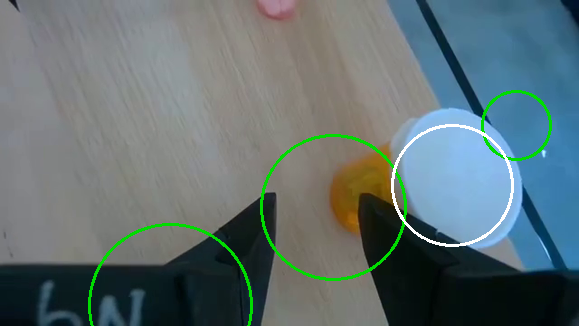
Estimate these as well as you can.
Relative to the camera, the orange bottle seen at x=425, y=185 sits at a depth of 8 centimeters.
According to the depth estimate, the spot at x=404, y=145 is 8 centimeters from the camera.
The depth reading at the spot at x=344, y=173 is 14 centimeters.
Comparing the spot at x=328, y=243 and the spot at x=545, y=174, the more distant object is the spot at x=545, y=174.
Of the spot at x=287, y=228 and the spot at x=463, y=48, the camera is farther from the spot at x=463, y=48.
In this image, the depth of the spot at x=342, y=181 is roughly 14 centimeters.
